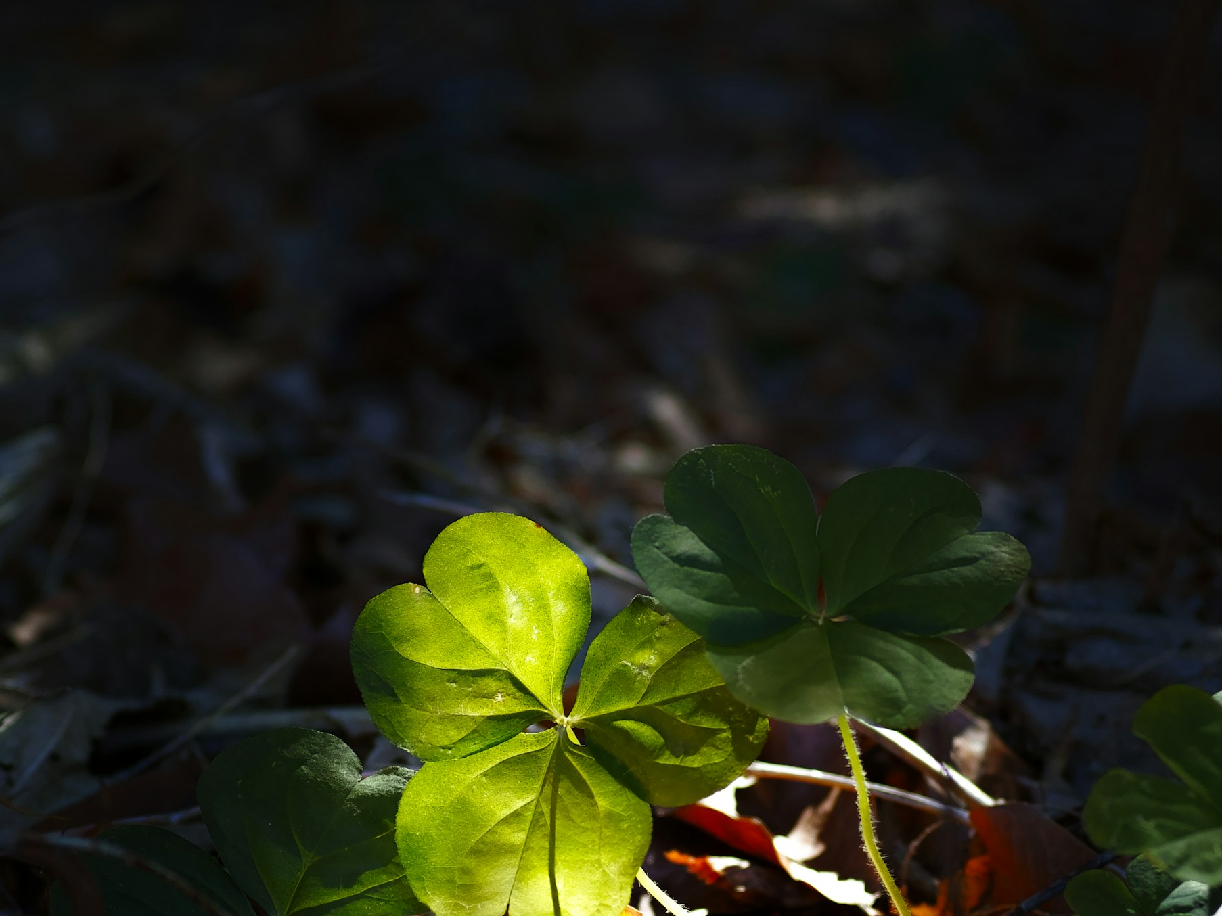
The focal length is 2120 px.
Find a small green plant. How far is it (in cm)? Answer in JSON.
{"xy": [828, 594], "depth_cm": 22.7}
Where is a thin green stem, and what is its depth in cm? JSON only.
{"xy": [885, 870], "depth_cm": 23.8}
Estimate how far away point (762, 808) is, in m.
0.276
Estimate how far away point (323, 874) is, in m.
0.231
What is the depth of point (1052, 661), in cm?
30.1
